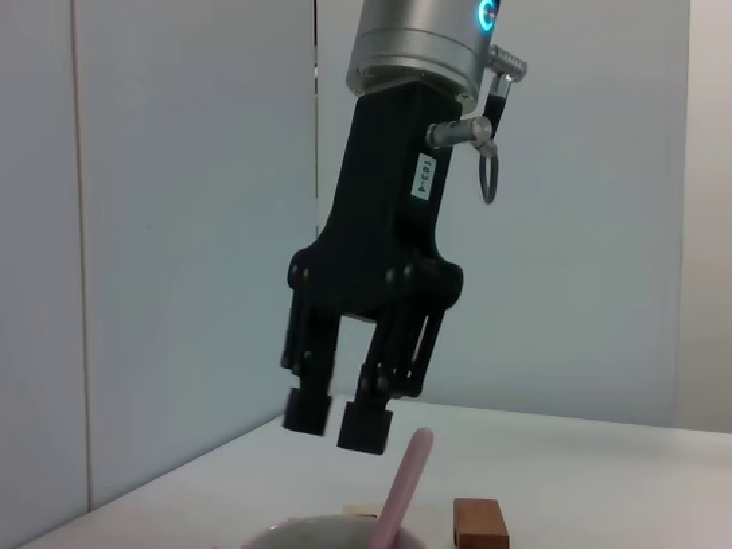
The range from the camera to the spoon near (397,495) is 34.5 centimeters.
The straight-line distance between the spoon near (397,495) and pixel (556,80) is 64.4 centimeters.
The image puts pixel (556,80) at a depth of 88.5 centimeters.
